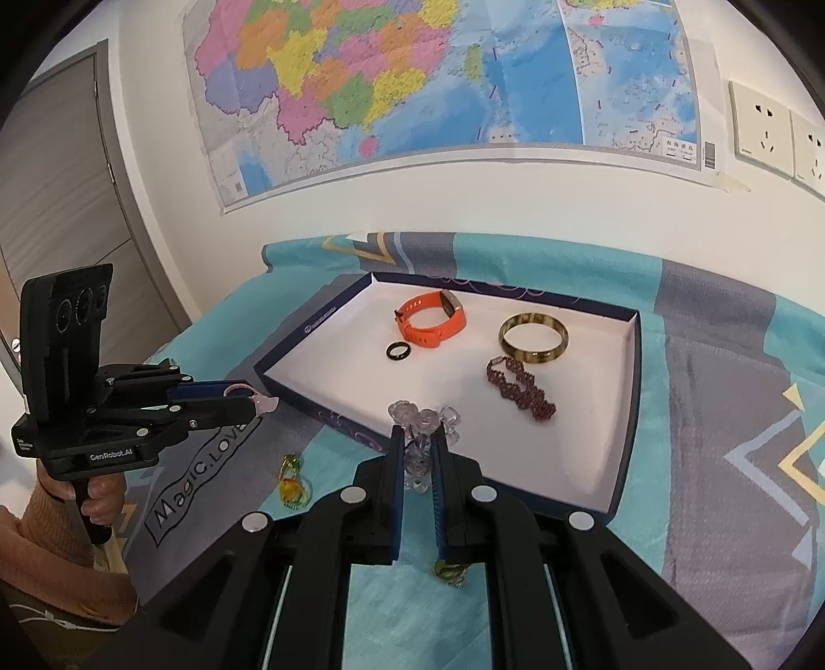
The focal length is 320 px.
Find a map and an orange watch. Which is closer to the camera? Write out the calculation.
Map: pixel (477, 94), depth ≈ 25.3 cm
Orange watch: pixel (445, 299), depth ≈ 30.5 cm
Compare the depths: 25.3 < 30.5
Answer: map
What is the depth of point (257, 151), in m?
0.46
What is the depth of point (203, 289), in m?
1.03
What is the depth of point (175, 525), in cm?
17.5
